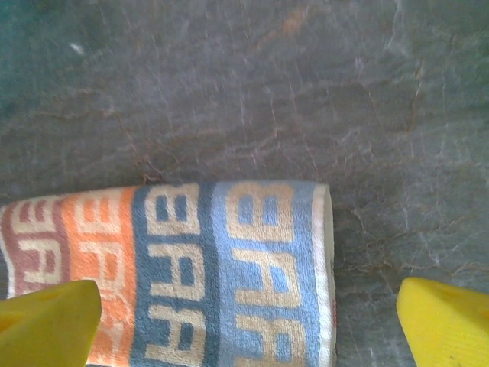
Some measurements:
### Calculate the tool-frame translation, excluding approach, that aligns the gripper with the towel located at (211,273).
left: 2.3 cm, down: 6.0 cm

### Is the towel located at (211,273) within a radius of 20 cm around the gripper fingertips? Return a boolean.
true

